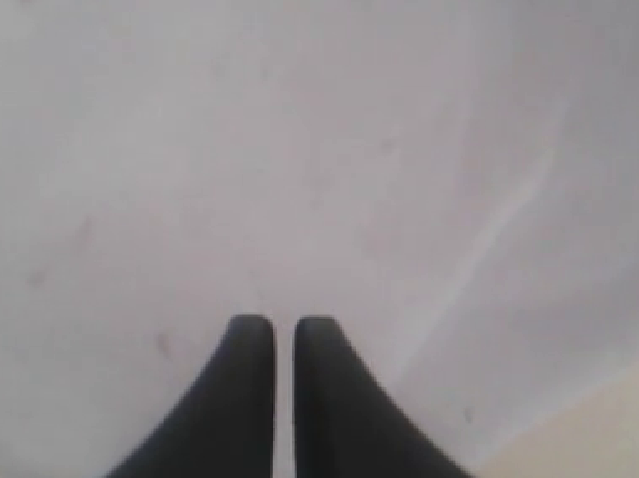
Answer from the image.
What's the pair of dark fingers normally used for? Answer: They're normally used to grip and pick things up.
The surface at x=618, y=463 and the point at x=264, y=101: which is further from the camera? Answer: I think the surface at x=618, y=463.
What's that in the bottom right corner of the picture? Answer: It's a bit of plain tan or beige surface.
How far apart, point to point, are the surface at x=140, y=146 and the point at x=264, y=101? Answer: I'd say 0.028 m.
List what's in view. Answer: pale spotted sheet-like material, dark gripper fingers, tan surface
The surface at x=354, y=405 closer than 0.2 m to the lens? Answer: Yes
